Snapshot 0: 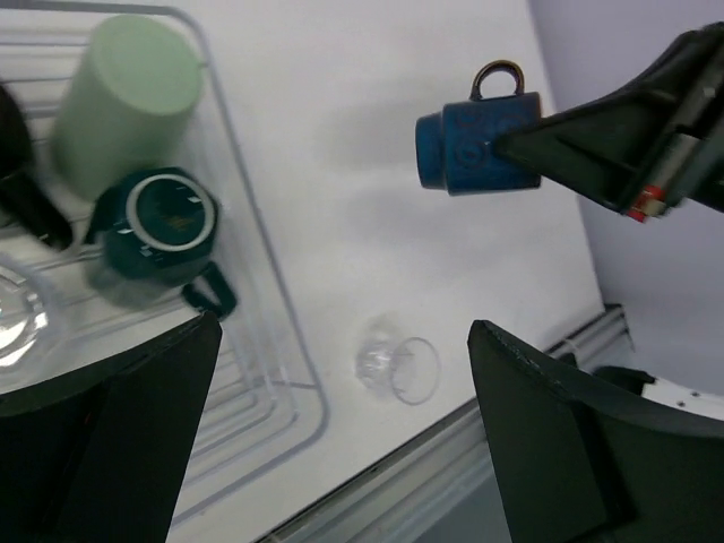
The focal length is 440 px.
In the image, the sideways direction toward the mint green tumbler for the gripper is left.
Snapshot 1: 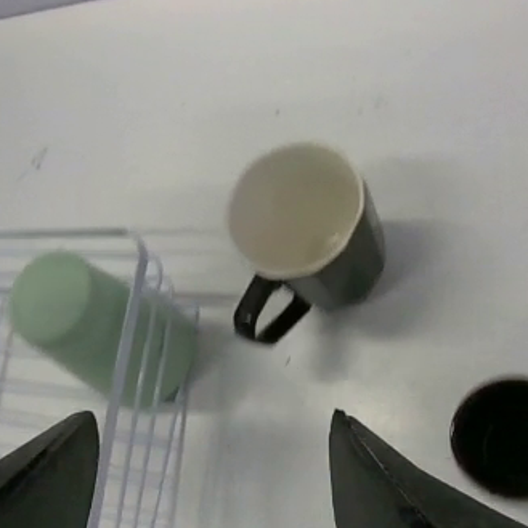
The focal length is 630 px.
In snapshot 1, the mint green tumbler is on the left.
